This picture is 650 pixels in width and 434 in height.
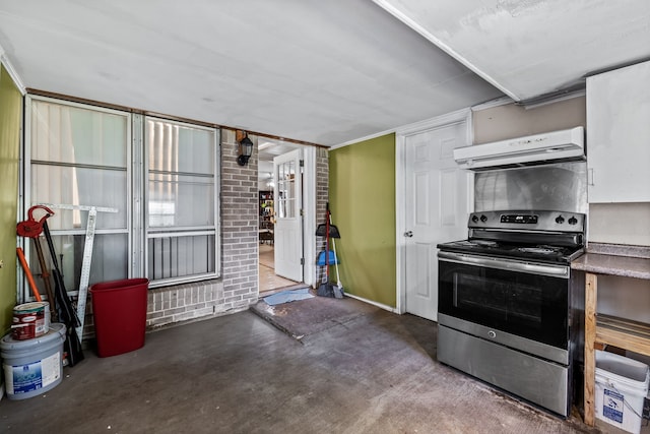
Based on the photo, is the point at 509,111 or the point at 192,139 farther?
the point at 192,139

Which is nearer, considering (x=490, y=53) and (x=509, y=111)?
(x=490, y=53)

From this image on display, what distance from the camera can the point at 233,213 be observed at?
11.9 feet

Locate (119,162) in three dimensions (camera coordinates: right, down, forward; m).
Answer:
(-2.09, -0.56, 2.94)

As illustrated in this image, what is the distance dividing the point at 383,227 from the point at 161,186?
2658 mm

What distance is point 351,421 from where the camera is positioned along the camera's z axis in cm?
176

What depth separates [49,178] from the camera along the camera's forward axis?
8.61ft

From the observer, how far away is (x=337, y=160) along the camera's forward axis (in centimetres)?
445

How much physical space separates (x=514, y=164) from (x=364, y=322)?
216 centimetres

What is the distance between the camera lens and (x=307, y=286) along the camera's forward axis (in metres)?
4.48

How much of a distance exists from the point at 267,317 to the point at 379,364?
146 centimetres

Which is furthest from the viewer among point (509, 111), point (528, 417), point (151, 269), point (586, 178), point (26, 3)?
point (151, 269)

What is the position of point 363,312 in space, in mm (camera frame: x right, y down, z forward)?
(469, 1177, 3568)

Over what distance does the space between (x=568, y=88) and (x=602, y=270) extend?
1362mm

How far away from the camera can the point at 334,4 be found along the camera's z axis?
1.44 m

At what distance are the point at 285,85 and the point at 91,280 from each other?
2617mm

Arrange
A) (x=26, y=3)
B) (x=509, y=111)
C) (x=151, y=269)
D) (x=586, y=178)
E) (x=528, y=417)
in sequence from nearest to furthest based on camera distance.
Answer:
(x=26, y=3)
(x=528, y=417)
(x=586, y=178)
(x=509, y=111)
(x=151, y=269)

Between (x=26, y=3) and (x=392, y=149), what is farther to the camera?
(x=392, y=149)

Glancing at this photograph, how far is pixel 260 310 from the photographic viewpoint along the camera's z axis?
3.55m

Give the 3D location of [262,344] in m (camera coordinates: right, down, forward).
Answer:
(-0.60, 1.22, 2.77)

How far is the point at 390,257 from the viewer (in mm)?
3664

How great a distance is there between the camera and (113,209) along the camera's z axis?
283 centimetres

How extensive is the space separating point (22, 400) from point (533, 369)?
11.1ft
